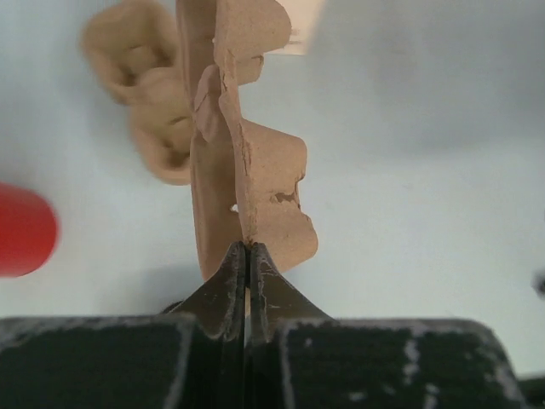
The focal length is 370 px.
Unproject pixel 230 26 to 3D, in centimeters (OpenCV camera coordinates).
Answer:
(-1.9, -7.9, 16.1)

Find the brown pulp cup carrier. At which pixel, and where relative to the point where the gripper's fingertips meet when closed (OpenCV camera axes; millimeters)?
(248, 170), offset (-1, -32, 4)

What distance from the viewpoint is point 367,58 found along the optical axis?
0.50 m

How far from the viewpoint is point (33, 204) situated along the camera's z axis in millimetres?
391

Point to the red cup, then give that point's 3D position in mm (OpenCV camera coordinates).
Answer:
(1,225), at (-249, 19, 320)

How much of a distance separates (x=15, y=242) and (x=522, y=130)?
62.4 cm

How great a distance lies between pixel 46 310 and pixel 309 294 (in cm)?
31.6

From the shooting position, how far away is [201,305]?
0.268 ft

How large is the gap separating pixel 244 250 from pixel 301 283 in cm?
33.2

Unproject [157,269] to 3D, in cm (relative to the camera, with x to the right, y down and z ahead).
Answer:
(-14.1, 7.9, 43.6)

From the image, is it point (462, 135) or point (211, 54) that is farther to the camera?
point (462, 135)

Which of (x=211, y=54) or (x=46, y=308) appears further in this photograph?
(x=46, y=308)

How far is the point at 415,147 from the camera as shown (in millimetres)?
488

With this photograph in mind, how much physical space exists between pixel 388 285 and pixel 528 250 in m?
0.19

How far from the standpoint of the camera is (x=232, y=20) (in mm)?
162

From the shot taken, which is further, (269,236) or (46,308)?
(46,308)

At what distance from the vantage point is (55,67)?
1.512 feet

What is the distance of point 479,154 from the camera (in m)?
0.49

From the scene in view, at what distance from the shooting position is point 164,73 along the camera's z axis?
15.55 inches
